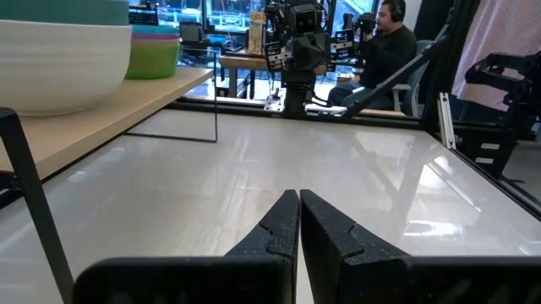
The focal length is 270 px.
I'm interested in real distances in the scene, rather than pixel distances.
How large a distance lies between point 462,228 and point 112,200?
0.50 meters

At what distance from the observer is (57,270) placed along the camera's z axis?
18.6cm

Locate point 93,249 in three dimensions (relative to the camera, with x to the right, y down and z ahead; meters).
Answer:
(-0.203, 0.108, 0.307)

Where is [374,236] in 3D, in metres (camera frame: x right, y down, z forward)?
(0.025, 0.020, 0.068)

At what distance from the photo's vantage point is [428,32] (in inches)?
108.01

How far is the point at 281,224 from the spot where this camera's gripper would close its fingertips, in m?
0.04

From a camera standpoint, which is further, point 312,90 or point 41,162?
point 312,90

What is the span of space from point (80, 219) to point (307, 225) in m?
0.37

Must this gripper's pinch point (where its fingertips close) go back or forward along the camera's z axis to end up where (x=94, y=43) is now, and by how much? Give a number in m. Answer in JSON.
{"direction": "forward", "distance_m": 0.109}

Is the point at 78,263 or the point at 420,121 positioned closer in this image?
the point at 78,263

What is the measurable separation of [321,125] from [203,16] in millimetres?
3623

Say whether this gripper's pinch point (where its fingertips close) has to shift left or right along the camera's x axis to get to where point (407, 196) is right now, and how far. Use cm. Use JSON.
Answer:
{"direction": "right", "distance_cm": 21.2}

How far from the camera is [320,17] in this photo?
544 millimetres

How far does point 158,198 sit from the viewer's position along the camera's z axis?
0.40 meters

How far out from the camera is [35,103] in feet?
0.72

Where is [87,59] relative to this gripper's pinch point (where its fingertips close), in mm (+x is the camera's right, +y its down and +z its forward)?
(-162, -97, 112)

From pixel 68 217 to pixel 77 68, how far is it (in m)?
0.22

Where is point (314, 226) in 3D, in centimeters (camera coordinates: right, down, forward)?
(1.2, 2.1, 8.1)

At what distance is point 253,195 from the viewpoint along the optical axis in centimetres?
42.3

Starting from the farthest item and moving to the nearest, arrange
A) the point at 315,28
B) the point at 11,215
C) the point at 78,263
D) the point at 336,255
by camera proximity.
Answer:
the point at 315,28, the point at 11,215, the point at 78,263, the point at 336,255

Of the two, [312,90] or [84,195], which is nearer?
[84,195]

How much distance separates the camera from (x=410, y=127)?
2.493ft

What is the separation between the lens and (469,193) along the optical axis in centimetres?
46.7

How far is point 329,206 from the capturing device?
0.09 m

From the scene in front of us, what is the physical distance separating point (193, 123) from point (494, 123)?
80.8 cm

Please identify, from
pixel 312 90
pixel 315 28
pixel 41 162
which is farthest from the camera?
pixel 312 90

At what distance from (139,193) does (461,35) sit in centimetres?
77.4
